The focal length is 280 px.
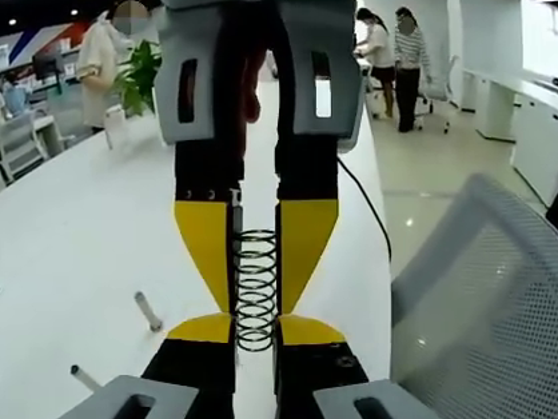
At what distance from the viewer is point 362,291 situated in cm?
31.4

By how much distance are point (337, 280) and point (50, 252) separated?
49.1 cm

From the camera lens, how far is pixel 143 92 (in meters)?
0.638

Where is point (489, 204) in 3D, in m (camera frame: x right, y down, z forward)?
(0.196, 0.001, 0.209)

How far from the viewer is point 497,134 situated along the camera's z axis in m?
2.775

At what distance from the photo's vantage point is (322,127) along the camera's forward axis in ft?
0.315

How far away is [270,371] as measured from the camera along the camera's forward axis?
239 millimetres

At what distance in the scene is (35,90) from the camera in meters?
3.202

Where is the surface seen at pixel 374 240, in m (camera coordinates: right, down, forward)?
(0.137, 0.046, 0.387)

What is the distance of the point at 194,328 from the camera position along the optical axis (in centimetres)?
8.8

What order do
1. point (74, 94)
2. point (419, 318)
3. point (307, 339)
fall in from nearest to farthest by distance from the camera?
point (307, 339)
point (419, 318)
point (74, 94)

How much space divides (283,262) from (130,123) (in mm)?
1372

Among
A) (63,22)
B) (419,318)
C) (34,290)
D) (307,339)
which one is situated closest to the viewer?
(307,339)

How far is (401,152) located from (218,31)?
2946mm

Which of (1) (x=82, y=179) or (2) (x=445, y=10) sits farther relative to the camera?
(2) (x=445, y=10)

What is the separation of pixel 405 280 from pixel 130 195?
0.551m

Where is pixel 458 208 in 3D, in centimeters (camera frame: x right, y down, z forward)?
(18.5, 0.3, 24.8)

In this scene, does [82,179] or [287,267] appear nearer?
[287,267]

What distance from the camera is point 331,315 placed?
29.0 centimetres

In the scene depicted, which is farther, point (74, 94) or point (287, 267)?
point (74, 94)

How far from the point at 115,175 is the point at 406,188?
81.06 inches

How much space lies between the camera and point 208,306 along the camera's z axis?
1.019 ft

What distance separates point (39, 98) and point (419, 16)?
7105 millimetres
